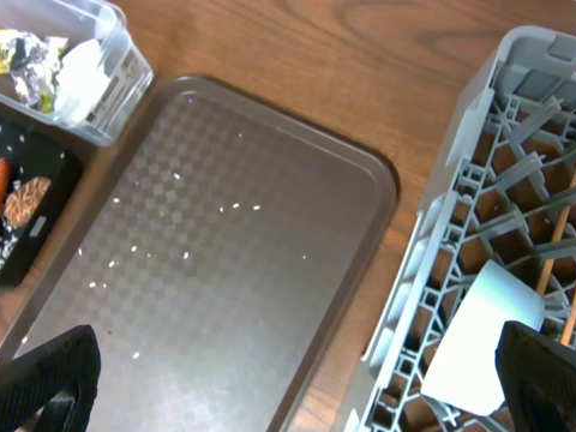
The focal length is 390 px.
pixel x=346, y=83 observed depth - 17.3 inches
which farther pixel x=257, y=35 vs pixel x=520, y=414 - pixel x=257, y=35
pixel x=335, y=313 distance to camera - 15.3 inches
